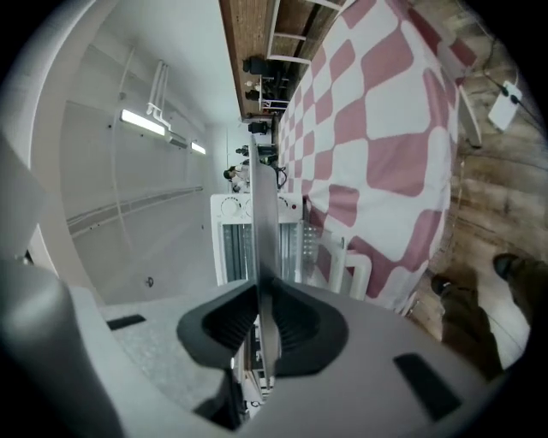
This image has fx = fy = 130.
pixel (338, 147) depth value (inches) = 8.2
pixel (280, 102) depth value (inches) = 103.6
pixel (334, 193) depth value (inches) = 9.5
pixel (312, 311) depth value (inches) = 2.6
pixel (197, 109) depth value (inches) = 133.5
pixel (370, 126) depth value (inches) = 5.0
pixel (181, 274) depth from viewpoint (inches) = 146.9
